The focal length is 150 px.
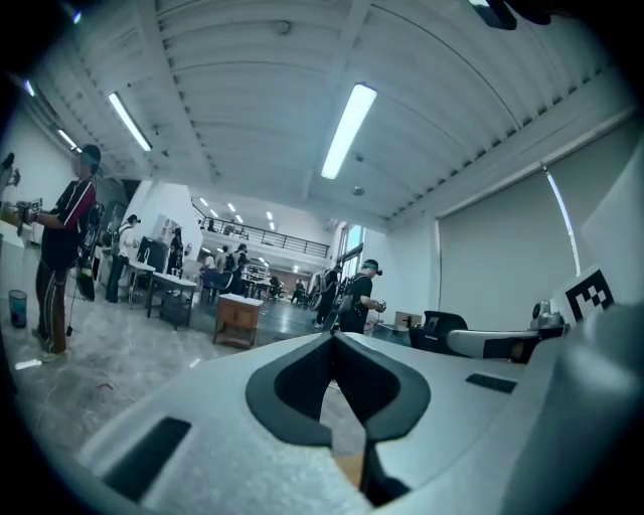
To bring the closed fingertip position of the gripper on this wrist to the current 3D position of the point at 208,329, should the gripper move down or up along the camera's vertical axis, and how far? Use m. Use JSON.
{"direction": "down", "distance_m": 1.102}

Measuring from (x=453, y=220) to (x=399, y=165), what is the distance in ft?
3.72

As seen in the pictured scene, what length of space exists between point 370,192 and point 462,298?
6.958 feet

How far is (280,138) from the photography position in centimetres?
162.7

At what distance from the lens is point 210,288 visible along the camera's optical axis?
299.5 centimetres

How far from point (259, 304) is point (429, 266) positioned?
262.2cm

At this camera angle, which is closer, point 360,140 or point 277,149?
point 360,140

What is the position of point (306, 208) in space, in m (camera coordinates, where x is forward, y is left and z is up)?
(2.828, 0.391, 0.970)

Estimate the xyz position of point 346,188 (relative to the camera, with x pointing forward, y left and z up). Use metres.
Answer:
(2.475, -0.342, 1.217)

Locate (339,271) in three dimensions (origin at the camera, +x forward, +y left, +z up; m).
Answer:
(3.338, -0.283, -0.265)

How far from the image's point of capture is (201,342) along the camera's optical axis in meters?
1.65

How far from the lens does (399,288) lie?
248.5cm

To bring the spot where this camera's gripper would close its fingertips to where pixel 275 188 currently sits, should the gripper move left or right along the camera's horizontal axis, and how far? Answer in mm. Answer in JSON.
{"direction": "left", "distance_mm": 999}

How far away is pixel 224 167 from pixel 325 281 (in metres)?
2.95

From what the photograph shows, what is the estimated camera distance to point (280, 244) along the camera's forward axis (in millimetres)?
5295

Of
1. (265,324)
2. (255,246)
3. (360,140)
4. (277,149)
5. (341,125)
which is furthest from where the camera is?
(255,246)

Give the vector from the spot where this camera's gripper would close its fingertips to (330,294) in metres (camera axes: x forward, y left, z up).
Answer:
(2.986, -0.070, -0.673)

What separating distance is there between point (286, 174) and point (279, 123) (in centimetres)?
93.0

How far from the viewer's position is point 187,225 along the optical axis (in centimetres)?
412.3

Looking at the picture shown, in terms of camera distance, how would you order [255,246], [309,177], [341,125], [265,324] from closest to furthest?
1. [341,125]
2. [309,177]
3. [265,324]
4. [255,246]

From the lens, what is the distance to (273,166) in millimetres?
2150

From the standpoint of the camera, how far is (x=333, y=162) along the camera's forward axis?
1.59m

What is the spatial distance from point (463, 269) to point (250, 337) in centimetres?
319.5

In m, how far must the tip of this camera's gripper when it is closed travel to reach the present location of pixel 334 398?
1.82

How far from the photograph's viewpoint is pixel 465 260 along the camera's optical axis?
62.84 inches

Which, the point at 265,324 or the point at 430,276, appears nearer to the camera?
the point at 430,276

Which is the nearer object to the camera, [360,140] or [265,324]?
[360,140]
